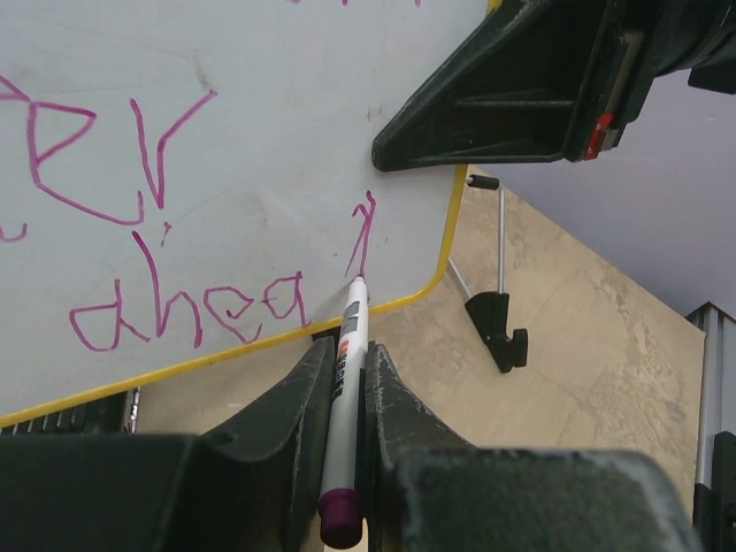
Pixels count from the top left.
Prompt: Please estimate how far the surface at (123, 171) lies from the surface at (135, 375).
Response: ~9.1cm.

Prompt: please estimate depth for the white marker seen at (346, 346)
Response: ~14.4cm.

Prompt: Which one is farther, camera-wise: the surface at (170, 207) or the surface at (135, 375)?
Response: The surface at (135, 375).

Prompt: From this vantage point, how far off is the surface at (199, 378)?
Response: ~28.7cm.

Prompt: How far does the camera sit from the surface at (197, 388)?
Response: ~28.3cm.

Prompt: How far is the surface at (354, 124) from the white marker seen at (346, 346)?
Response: ~8.2cm.

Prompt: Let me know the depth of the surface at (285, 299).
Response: ~20.1cm.

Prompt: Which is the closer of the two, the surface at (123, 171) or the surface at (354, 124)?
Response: The surface at (123, 171).

